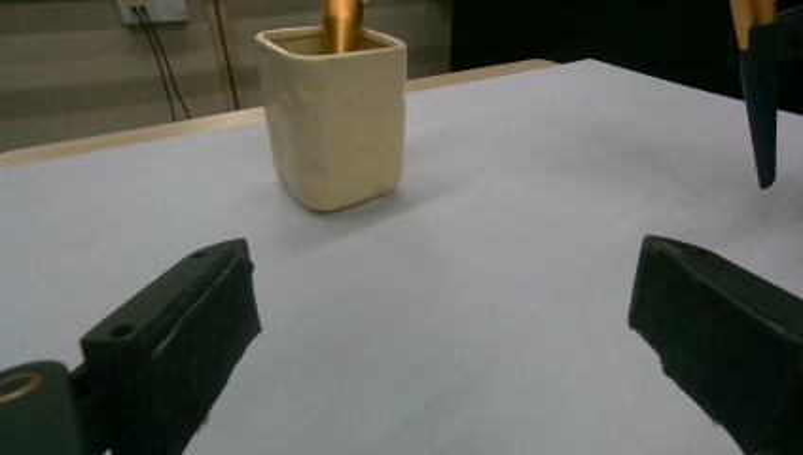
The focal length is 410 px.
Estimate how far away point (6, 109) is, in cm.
108.9
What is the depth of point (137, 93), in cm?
124.7
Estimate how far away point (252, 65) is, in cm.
143.7
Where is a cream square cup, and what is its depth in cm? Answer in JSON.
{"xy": [332, 95], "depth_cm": 24.1}
